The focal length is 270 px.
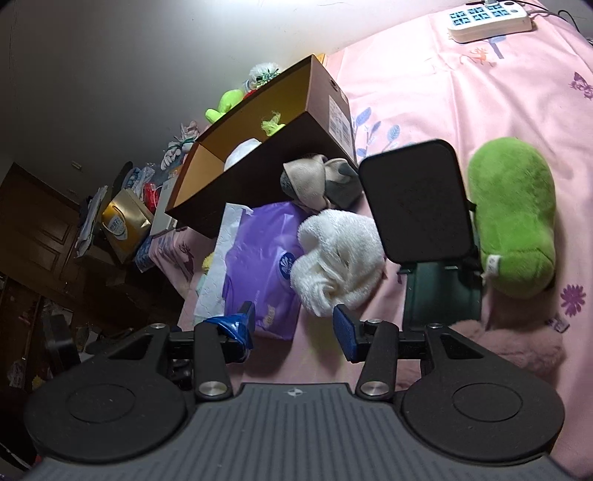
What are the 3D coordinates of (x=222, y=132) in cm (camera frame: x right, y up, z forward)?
(-15.8, 23.2, 54.5)

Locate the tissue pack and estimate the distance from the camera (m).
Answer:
(259,259), 0.301 m

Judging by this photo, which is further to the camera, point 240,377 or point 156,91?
point 156,91

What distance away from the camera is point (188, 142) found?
0.946 m

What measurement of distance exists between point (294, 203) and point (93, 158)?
5.271ft

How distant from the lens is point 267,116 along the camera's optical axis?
51.1cm

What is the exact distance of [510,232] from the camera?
14.2 cm

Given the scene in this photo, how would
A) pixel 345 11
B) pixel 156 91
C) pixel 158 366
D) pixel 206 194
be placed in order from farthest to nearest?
pixel 156 91 > pixel 345 11 > pixel 206 194 > pixel 158 366

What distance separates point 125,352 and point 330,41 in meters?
0.765

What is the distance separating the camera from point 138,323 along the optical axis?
2.241 meters

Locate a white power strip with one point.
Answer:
(489, 18)

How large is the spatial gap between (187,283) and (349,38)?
81.7cm

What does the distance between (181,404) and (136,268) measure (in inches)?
49.57

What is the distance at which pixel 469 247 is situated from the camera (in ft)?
0.532

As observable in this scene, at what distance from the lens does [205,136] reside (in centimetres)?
55.4

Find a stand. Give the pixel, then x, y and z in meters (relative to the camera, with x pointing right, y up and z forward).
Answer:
(414,199), at (0.079, 0.027, 0.171)

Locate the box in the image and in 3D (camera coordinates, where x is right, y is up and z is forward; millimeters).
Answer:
[259, 147], at (-45, 113, 323)

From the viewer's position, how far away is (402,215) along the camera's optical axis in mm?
182

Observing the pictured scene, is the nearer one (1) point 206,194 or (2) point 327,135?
(2) point 327,135

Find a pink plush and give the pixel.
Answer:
(511, 348)

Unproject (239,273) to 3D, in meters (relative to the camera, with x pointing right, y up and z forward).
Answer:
(-0.062, -0.036, 0.298)

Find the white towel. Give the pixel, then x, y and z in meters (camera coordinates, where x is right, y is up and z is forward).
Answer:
[337, 259], at (0.036, -0.016, 0.240)

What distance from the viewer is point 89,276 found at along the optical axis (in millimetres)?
2037
